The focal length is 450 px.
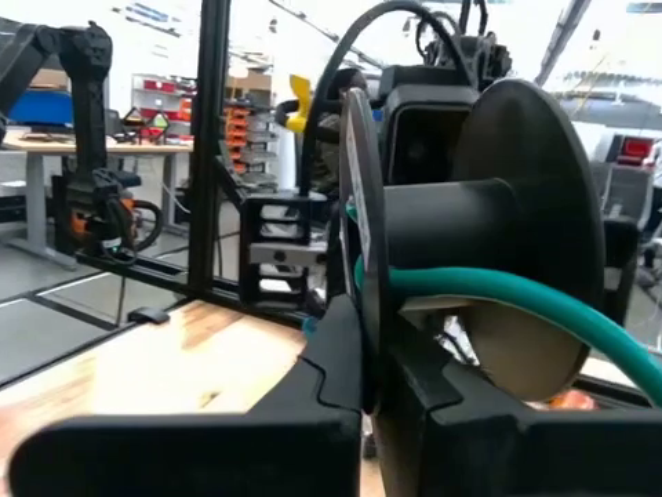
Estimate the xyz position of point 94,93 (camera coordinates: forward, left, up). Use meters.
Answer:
(0.724, 0.395, 0.259)

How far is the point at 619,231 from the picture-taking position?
0.200 meters

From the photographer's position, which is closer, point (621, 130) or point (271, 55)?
point (621, 130)

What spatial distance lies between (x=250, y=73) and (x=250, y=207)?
5.960 meters

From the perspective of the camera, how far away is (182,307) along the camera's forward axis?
70.4 centimetres

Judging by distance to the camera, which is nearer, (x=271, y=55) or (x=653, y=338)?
(x=653, y=338)

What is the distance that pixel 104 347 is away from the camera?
21.79 inches

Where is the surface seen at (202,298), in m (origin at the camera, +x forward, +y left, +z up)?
(0.741, 0.217, -0.084)

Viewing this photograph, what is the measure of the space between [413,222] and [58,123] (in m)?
3.712

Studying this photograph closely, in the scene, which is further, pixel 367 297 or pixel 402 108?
pixel 402 108

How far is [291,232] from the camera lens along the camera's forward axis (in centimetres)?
22.1

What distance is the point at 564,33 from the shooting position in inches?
180.61

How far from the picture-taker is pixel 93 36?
66.0 centimetres

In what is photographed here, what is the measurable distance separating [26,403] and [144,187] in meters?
3.538

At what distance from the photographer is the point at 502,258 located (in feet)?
0.358

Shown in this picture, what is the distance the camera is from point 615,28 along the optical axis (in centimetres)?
462.6

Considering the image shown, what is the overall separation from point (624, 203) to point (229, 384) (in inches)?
181.03

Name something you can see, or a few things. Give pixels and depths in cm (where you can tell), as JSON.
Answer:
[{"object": "green cord", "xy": [524, 304]}, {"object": "black spool", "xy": [469, 235], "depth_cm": 10.8}]
